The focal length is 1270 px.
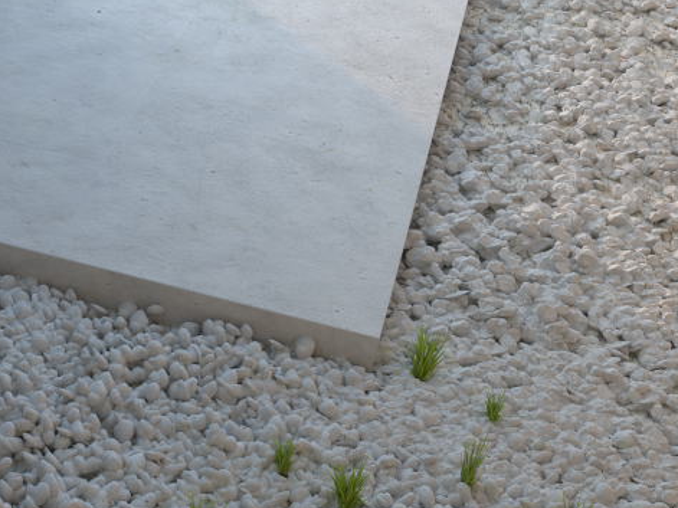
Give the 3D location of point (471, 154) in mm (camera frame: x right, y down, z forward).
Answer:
(375, -277, 3727)

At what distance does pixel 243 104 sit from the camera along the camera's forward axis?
3523 millimetres

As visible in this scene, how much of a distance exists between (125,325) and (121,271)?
0.13 m

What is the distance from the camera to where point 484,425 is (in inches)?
110

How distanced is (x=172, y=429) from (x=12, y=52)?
1.42 metres

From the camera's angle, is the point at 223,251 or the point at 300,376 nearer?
the point at 300,376

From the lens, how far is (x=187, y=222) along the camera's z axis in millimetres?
3058

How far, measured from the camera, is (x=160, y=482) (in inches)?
98.3

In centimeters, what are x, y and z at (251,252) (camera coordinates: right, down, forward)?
(-21, 0, 301)

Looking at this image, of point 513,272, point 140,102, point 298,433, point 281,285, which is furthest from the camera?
point 140,102

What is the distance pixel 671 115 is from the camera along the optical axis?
404 centimetres

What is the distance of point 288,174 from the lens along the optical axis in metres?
3.29

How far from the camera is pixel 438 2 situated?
420cm

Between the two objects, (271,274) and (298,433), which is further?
(271,274)

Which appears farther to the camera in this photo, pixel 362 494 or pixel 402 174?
pixel 402 174

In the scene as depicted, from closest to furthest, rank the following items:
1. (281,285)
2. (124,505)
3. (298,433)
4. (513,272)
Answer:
(124,505)
(298,433)
(281,285)
(513,272)

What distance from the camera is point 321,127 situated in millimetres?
3496

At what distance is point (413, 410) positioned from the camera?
9.15ft

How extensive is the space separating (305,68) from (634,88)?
1.09m

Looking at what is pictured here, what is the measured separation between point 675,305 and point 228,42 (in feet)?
4.85

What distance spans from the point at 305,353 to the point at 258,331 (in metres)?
0.12

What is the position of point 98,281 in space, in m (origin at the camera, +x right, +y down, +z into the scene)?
(-0.55, 0.06, 2.89)

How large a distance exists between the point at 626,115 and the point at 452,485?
5.83 ft
